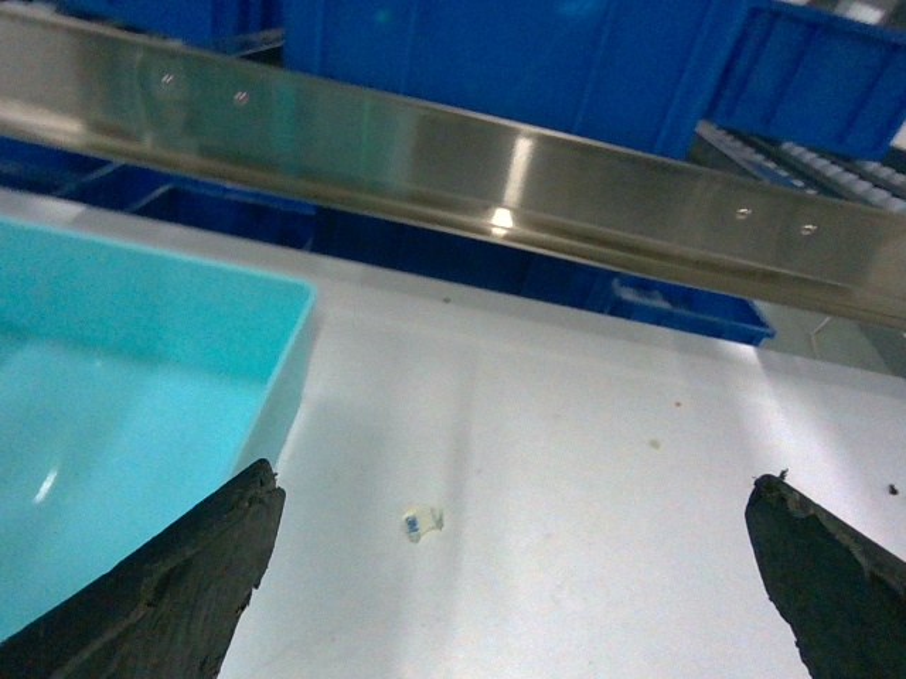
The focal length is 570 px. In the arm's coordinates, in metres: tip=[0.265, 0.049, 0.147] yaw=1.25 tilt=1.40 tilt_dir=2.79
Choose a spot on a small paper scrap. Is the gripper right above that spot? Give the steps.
Small paper scrap: pixel (422, 522)
Going straight down, the gripper lands: below the image
Offset right in the image ≈ 0.001 m
Offset up in the image ≈ 0.146 m
Image right, in the arm's axes = (cos(yaw), sin(yaw)) = (cos(1.25), sin(1.25)) = (0.315, 0.949)
Image up, in the arm's axes = (-sin(yaw), cos(yaw)) = (-0.949, 0.315)
Move = offset right × image right + offset up × image up = 0.001 × (0.315, 0.949) + 0.146 × (-0.949, 0.315) = (-0.138, 0.047) m
New position = tip + move = (0.265, 0.049) + (-0.138, 0.047) = (0.127, 0.096) m
Length of the move = √((-0.138)² + 0.047²) = 0.146 m
Lined up (within 0.02 m)? 0.146 ≥ 0.02, so no
